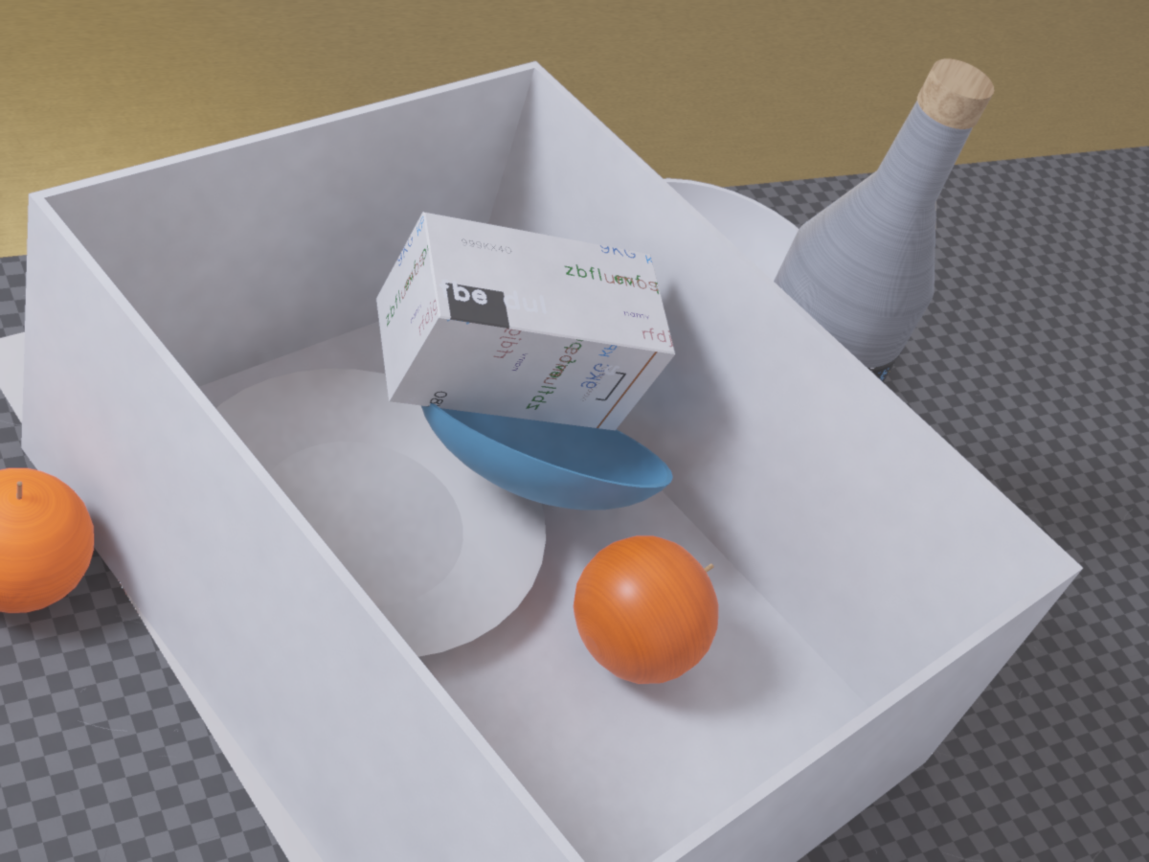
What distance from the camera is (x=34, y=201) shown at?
2.266 ft

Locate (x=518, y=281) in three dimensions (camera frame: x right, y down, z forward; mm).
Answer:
(-27, -73, 769)

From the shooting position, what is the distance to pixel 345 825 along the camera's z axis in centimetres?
67.1

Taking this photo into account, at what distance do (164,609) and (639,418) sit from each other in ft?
0.97

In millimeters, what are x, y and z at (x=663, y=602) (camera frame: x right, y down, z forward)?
(43, 83, 761)

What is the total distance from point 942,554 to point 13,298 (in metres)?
0.52

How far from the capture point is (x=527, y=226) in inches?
36.19

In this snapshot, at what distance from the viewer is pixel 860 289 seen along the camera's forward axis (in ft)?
2.52

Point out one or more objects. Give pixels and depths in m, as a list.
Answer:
- bowl (555, 449): 0.883 m

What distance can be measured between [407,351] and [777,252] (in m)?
0.35

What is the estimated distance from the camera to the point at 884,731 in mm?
662

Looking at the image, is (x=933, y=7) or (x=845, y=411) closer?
(x=845, y=411)

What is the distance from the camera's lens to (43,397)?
764mm

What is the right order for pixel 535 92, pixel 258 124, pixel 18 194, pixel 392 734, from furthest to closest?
pixel 258 124, pixel 18 194, pixel 535 92, pixel 392 734

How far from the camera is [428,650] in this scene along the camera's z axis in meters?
0.77

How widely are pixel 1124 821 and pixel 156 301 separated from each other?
57.7 cm

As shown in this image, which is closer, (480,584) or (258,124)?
(480,584)

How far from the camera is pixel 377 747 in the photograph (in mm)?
623
